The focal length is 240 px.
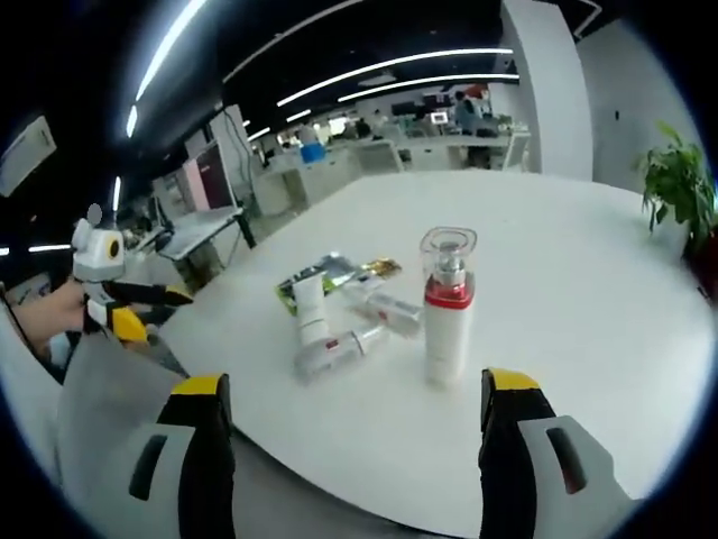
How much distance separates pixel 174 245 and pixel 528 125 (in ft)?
10.797

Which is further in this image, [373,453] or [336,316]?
[336,316]

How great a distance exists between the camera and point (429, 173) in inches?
40.44

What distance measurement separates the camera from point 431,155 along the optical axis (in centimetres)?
208.1

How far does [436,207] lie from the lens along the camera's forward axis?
0.643 metres

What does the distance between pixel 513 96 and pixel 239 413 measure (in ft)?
20.396

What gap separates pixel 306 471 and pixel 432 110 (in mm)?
5416

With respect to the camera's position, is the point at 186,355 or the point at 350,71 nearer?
the point at 186,355

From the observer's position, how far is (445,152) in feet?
6.534

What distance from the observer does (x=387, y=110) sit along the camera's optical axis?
4.394m

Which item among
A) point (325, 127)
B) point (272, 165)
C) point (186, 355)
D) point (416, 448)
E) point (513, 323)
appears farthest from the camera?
point (325, 127)

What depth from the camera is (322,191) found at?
2.902 m

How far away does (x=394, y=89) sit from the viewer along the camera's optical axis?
4038 mm

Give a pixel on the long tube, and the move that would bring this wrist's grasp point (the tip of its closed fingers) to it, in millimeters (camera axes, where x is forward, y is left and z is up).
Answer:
(311,309), offset (225, 77, -2)

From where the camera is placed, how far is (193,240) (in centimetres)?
57.3

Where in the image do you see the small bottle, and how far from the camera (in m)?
(333, 352), 0.273 m

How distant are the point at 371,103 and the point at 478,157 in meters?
3.079

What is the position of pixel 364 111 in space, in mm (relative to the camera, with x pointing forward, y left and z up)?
(4556, -214, 3637)

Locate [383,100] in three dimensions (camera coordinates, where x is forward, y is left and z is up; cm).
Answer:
(428.3, -63.3, 379.6)

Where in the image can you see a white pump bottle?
(448, 305)
